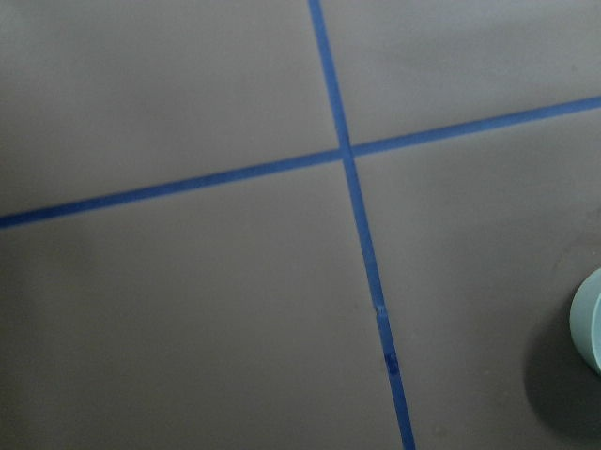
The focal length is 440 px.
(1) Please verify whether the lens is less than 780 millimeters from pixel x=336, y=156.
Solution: yes
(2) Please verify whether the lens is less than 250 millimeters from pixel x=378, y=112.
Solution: no
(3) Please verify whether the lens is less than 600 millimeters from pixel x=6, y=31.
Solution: yes
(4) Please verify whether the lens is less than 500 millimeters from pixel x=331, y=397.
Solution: yes
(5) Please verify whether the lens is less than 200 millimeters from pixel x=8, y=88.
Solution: no
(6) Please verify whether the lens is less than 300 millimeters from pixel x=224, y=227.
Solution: no
